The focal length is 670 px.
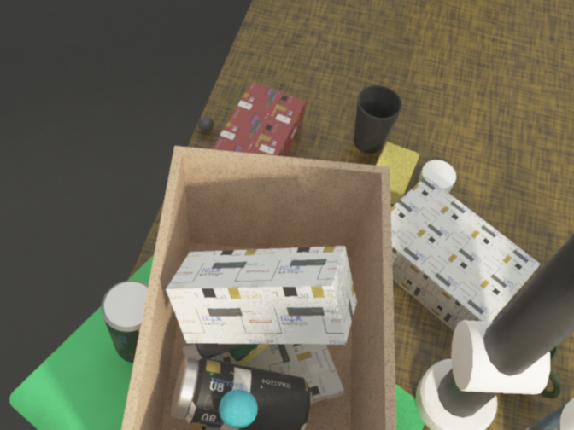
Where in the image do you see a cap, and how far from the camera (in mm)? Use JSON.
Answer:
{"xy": [439, 174], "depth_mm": 1055}

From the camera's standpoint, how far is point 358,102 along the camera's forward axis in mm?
1022

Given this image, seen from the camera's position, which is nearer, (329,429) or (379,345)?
(379,345)

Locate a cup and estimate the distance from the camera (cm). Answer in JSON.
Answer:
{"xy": [371, 126], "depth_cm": 103.0}

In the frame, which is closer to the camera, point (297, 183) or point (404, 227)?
point (297, 183)

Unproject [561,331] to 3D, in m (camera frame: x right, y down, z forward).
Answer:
(0.243, 0.103, 0.592)

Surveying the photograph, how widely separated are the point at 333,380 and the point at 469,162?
0.469 metres

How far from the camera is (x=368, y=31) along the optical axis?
1.248m

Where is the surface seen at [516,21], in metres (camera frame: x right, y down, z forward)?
(0.443, -0.374, 1.295)

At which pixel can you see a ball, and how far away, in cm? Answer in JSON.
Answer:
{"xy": [206, 124], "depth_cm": 107.6}

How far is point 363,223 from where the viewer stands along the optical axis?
907 mm

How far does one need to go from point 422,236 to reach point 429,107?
12.52 inches

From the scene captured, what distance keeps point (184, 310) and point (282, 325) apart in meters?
0.106

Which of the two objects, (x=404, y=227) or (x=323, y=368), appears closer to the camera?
(x=323, y=368)

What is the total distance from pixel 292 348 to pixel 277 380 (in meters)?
0.110

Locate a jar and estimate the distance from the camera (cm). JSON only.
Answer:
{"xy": [222, 378], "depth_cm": 72.9}

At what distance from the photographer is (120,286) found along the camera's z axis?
81.0 cm

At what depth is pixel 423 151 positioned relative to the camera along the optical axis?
1.110 metres

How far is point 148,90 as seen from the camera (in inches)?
82.50

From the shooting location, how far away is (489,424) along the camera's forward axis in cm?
84.8

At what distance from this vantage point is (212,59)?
7.167 ft
